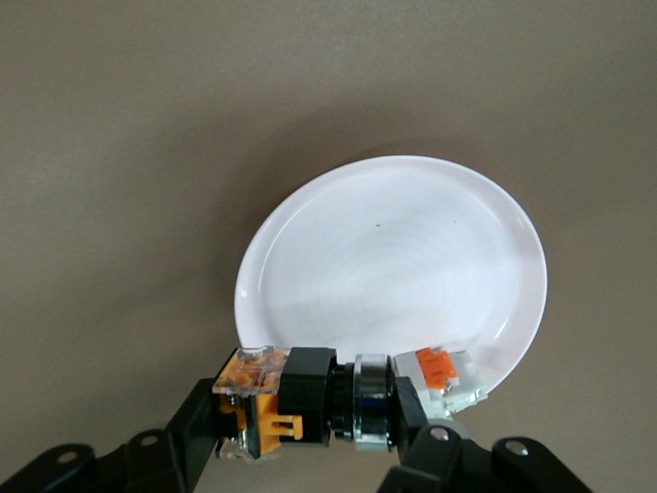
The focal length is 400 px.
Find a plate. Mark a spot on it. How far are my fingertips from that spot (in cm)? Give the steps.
Where the fingertips would meet: at (304, 392), depth ~ 16.4 cm
Plate: at (393, 256), depth ~ 24.0 cm
Forward = object depth - fingertip depth = 24.0 - 16.4 = 7.6 cm
Right of the fingertips ~ 4.9 cm
Down from the fingertips ~ -5.5 cm
Straight-line distance = sqrt(forward**2 + right**2 + down**2) = sqrt(7.6**2 + 4.9**2 + (-5.5)**2) = 10.6 cm
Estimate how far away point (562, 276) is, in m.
0.254
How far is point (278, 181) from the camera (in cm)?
22.3
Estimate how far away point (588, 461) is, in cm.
31.9
